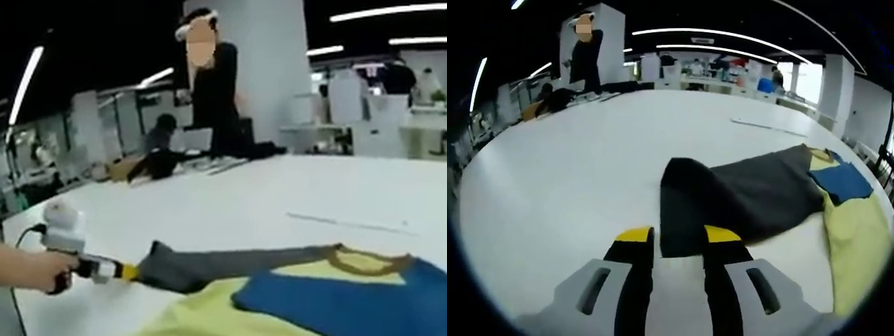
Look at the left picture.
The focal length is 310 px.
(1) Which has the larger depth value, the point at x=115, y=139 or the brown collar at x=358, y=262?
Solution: the point at x=115, y=139
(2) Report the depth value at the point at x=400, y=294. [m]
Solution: 0.307 metres, roughly.
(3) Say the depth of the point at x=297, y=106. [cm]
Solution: It's about 298.4 centimetres away.
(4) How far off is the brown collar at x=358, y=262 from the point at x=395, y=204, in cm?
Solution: About 26.2 centimetres.
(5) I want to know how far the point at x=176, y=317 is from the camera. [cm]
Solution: It's about 37.8 centimetres away.
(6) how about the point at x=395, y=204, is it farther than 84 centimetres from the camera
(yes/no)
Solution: no
